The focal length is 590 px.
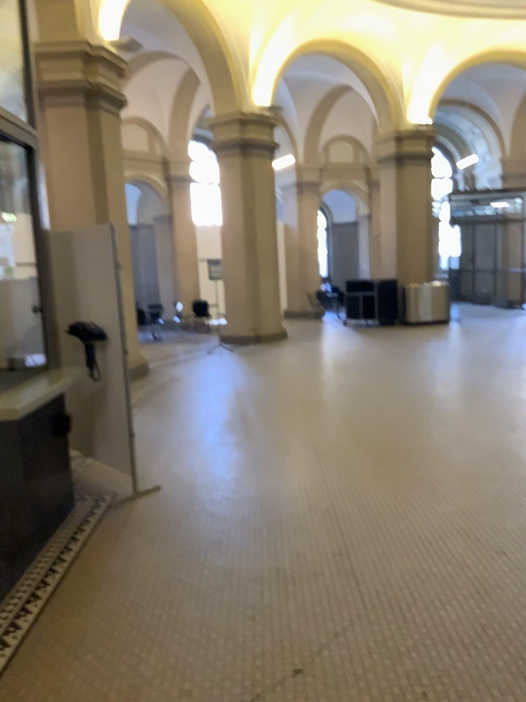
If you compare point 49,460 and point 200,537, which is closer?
point 200,537

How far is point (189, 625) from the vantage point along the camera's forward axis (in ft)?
8.54

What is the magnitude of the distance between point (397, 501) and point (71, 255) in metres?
2.98

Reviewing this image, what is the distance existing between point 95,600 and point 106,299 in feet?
6.67

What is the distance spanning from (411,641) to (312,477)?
189cm

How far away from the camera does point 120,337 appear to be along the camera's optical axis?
4.26 meters

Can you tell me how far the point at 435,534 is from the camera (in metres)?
3.32

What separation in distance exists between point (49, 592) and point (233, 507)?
4.15 feet

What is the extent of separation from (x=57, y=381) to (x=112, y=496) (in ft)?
3.07

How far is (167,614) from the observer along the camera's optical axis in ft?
8.82

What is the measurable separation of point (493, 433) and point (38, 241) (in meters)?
3.97

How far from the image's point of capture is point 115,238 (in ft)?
13.5

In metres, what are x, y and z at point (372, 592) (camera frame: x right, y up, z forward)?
(0.52, -1.17, 2.78)

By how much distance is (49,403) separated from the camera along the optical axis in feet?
12.2

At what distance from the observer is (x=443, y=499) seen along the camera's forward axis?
3.78 metres

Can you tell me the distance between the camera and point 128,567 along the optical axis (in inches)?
123

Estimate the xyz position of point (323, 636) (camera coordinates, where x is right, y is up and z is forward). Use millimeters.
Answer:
(259, -1233, 2482)

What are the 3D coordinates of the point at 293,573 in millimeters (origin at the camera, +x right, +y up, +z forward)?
(158, -1161, 2979)

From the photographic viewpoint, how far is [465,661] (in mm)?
2297
